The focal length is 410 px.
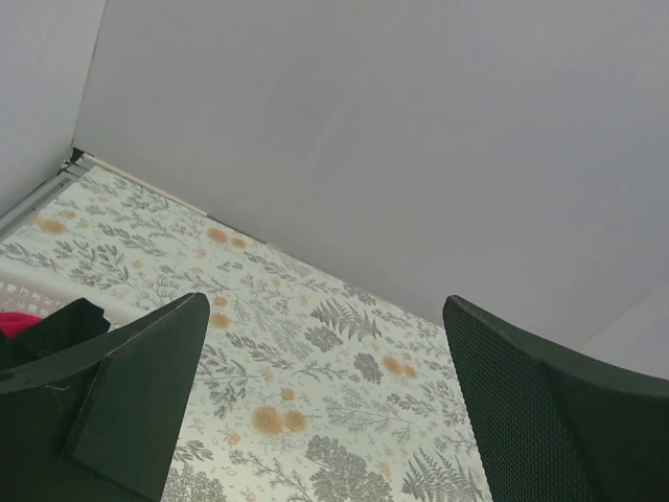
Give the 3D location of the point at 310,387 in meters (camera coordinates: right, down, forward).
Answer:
(-0.022, 0.190, 0.586)

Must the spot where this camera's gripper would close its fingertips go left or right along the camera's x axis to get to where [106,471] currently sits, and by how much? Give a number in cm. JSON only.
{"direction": "left", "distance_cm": 4.4}

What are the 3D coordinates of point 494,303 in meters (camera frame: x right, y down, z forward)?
(0.386, 0.112, 0.936)

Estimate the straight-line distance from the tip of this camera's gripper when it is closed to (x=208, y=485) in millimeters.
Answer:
363

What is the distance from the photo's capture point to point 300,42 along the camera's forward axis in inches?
24.99

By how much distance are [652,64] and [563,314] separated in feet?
1.773

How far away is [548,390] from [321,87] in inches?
26.30

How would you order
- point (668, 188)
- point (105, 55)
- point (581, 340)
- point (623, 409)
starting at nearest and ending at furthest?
point (623, 409)
point (105, 55)
point (668, 188)
point (581, 340)

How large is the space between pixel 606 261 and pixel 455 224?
36.0cm

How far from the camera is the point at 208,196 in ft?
2.548

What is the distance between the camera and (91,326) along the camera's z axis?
0.342 meters

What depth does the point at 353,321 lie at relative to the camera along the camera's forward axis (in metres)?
0.764

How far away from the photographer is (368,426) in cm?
59.0

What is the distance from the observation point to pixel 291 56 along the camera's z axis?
646 millimetres

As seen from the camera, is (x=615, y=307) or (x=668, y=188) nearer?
(x=668, y=188)

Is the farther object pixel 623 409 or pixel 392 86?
pixel 392 86

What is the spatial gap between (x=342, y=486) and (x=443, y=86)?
61.4 centimetres

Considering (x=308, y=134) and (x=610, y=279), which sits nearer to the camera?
(x=308, y=134)

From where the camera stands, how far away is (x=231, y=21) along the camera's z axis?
61.6 centimetres

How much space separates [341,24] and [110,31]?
0.354 metres

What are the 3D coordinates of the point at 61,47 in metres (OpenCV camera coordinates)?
(-0.349, -0.272, 0.532)

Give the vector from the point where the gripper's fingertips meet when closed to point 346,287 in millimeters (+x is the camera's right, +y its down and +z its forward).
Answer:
(43, 48, 691)

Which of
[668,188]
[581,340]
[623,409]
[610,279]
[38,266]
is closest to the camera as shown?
[623,409]

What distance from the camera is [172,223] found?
27.46 inches

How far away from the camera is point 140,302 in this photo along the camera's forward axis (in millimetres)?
541

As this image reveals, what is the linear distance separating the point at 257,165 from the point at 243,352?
347mm

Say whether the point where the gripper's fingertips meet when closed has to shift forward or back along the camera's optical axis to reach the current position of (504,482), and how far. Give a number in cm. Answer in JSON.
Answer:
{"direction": "back", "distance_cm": 5.1}
